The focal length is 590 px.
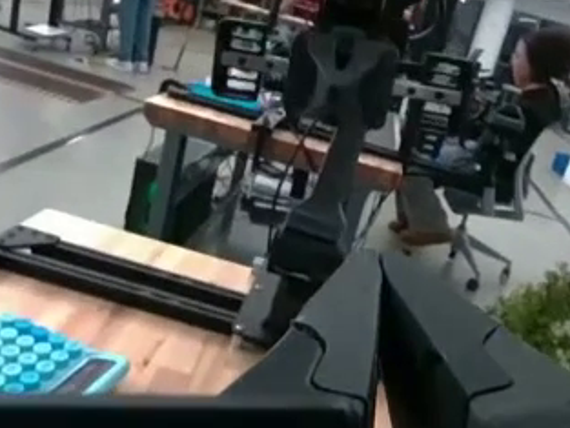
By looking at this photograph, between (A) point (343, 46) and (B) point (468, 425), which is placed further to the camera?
(A) point (343, 46)

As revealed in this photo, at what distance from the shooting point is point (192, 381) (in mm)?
648

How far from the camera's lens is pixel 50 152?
12.124 feet

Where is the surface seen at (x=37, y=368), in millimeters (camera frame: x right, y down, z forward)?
(-227, 142, 570)

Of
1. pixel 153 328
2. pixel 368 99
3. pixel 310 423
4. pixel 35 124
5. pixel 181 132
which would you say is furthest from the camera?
pixel 35 124

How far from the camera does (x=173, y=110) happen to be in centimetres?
178.8

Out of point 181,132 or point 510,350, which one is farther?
point 181,132

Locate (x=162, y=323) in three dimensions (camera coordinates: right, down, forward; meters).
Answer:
(-0.144, 0.130, 0.730)

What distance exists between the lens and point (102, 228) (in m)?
0.894

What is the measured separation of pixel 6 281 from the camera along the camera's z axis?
0.734 metres

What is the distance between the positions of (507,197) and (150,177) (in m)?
1.628

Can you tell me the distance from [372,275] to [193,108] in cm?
181.1

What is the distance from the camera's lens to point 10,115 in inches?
161.48

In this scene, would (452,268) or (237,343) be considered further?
(452,268)

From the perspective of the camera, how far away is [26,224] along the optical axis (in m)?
0.844

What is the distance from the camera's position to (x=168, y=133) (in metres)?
1.902

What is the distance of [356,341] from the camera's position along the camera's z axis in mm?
70

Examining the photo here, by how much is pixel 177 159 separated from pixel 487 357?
6.330 ft

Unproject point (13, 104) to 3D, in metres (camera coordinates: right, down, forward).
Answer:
(-1.927, -0.785, 4.317)

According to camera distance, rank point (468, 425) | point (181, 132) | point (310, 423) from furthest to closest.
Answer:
point (181, 132) > point (468, 425) > point (310, 423)

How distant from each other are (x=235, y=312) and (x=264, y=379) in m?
0.716

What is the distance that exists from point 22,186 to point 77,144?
787 millimetres

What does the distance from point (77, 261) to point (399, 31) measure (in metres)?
0.525
